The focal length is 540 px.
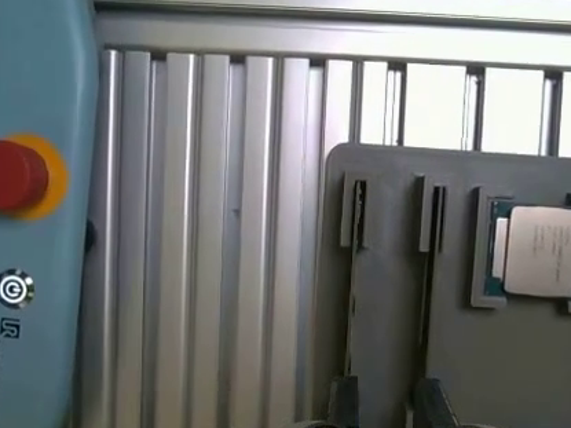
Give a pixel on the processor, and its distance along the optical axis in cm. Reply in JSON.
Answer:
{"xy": [544, 252], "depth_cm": 24.4}

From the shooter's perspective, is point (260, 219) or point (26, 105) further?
point (260, 219)

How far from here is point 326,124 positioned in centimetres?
27.8

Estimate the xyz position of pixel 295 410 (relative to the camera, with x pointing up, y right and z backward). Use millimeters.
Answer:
(-102, 5, -277)

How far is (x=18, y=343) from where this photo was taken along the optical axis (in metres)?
0.249

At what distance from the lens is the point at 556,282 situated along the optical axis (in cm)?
24.4

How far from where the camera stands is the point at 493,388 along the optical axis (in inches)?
10.24

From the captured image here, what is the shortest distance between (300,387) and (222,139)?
134 mm

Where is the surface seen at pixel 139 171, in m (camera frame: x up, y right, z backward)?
(0.021, -0.074, -0.286)

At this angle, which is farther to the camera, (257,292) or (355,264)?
(257,292)

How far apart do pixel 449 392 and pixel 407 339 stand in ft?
0.113

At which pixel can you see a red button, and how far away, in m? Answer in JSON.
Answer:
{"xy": [4, 174], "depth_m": 0.227}

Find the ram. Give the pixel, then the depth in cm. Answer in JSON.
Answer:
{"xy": [427, 280], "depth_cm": 26.2}

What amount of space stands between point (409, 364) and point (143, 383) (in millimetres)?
138

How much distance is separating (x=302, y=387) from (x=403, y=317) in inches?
2.54

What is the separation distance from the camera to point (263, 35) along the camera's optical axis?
28.1cm

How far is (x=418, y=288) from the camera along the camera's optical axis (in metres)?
0.266

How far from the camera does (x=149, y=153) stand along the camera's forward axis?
28.8 cm

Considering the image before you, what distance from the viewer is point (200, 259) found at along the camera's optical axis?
283 mm
